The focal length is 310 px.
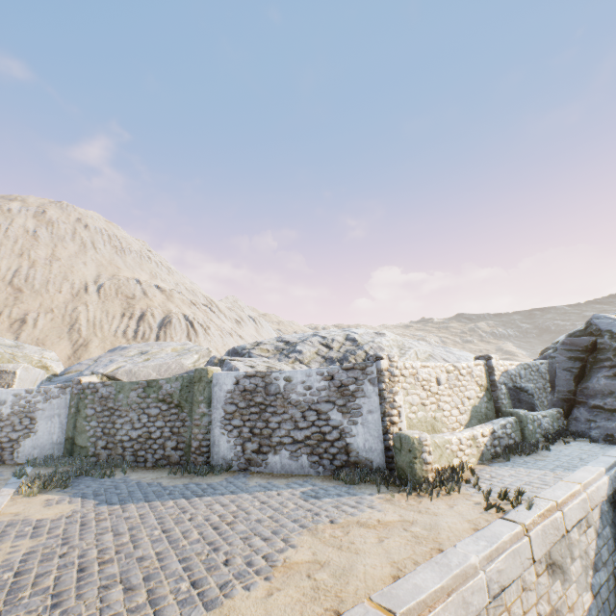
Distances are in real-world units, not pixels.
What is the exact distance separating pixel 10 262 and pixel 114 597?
6053 cm

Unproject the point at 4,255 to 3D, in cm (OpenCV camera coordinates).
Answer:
(-4612, -797, 4678)

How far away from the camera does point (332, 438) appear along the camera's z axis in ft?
28.5

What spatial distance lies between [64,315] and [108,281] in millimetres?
13154

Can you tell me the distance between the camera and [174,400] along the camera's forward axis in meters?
10.8

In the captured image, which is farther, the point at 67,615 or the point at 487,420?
the point at 487,420

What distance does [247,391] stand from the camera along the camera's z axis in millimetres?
9883

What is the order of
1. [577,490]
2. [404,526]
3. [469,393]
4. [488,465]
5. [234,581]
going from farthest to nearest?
[469,393] → [488,465] → [577,490] → [404,526] → [234,581]

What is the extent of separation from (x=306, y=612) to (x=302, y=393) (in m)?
5.84

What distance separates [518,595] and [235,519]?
473cm

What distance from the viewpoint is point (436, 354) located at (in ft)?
69.2

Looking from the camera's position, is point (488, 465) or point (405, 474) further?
point (488, 465)

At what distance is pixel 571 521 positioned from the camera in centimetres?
576

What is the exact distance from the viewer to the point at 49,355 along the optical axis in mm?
20109

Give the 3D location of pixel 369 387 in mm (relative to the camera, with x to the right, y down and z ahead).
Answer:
(1704, 2214, 8586)

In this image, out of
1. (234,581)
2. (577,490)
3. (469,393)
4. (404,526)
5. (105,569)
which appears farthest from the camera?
(469,393)

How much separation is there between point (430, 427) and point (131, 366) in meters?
13.5

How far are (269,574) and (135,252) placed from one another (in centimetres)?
8211

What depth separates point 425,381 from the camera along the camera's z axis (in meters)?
9.65

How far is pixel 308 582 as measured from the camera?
3.99 metres

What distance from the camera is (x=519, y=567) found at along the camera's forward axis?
14.8 feet

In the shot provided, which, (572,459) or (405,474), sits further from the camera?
(572,459)

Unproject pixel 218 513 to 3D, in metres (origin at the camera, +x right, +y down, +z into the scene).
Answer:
(-1.85, 4.23, 6.34)
